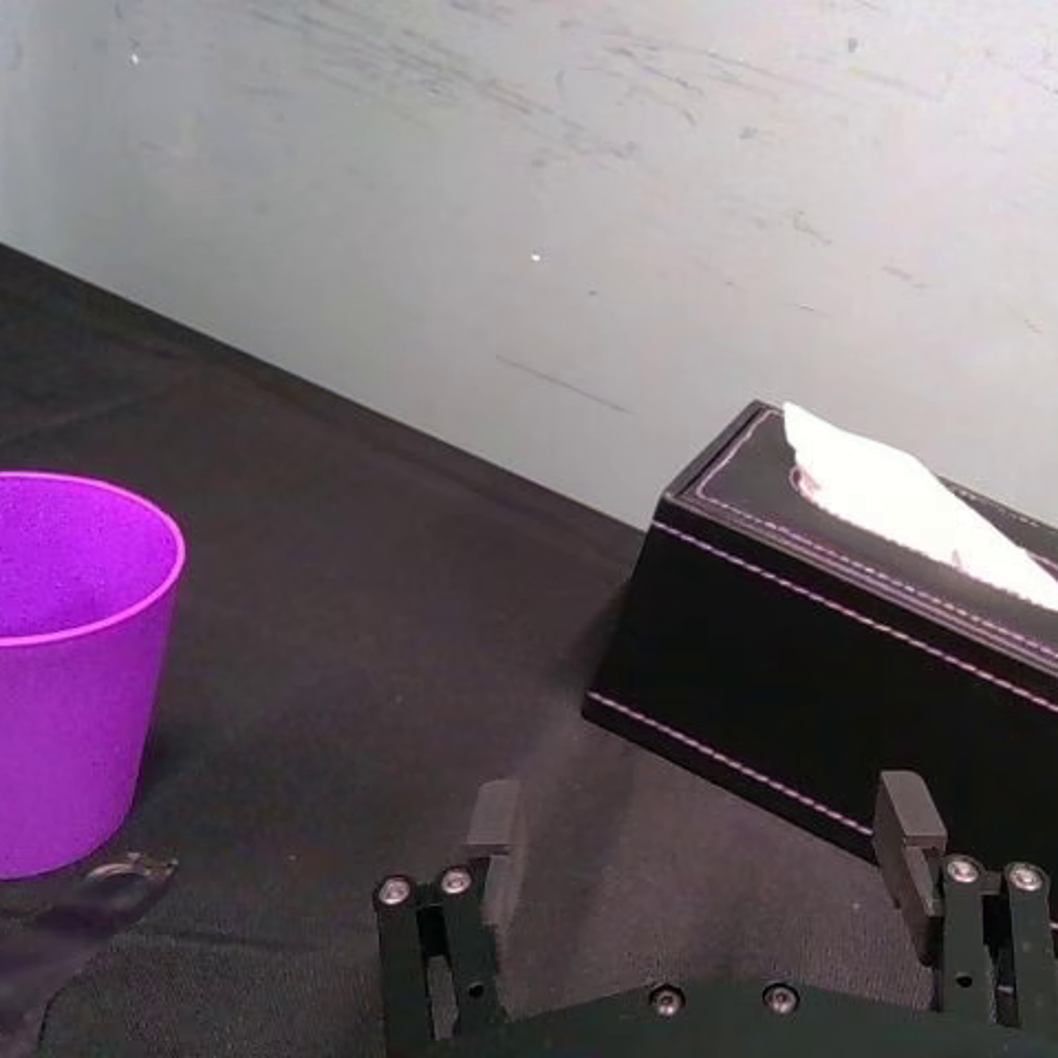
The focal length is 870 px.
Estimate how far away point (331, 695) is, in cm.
28.6
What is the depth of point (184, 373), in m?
0.438
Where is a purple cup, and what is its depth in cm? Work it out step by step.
Pixel: (56, 571)
Opposite edges: (58, 474), (58, 865)
Apparent size = 865 - 474 = 391 px
True size ~ 9.4 cm
Depth = focal length * true size / apparent size = 870 * 9.4 / 391 = 20.9 cm
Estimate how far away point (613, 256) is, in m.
0.655
